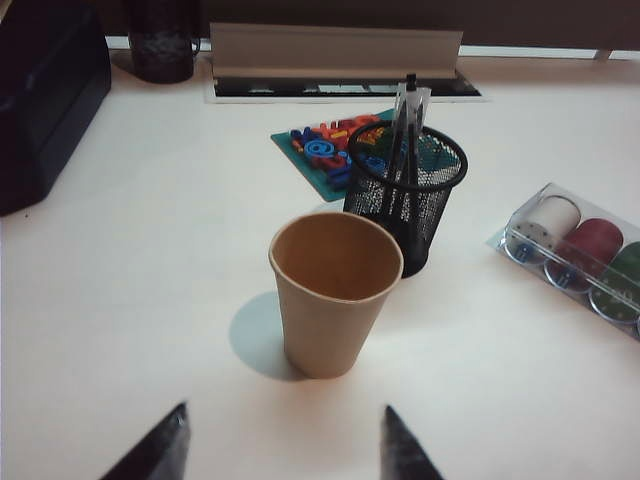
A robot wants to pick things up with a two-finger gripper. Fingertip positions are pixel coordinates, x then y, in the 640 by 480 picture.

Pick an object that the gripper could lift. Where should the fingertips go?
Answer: [[258, 272], [402, 298]]

